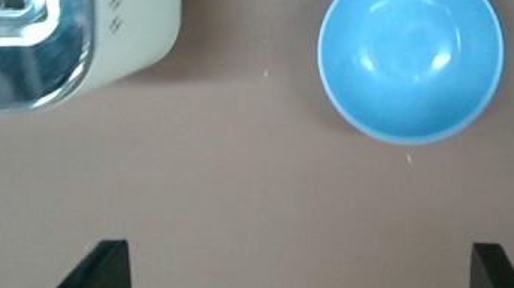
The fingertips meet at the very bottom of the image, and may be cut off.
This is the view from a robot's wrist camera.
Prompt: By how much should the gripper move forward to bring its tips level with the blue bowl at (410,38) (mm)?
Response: 300 mm

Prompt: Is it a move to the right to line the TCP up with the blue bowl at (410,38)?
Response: yes

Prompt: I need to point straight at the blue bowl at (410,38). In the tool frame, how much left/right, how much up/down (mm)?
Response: right by 68 mm and up by 52 mm

